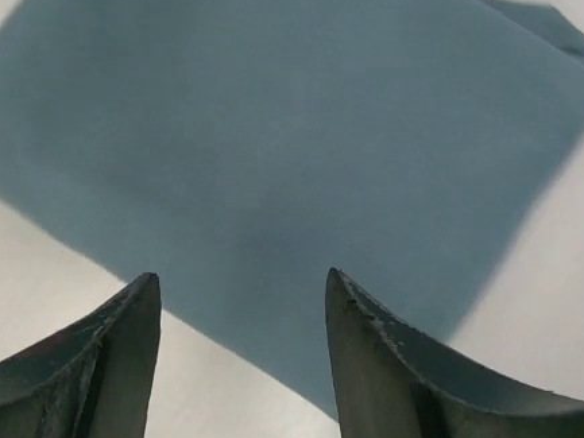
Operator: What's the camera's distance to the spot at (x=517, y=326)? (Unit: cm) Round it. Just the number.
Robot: 29
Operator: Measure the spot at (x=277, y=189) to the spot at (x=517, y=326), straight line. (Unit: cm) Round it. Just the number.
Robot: 15
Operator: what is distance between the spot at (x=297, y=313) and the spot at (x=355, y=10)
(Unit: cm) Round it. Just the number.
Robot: 16
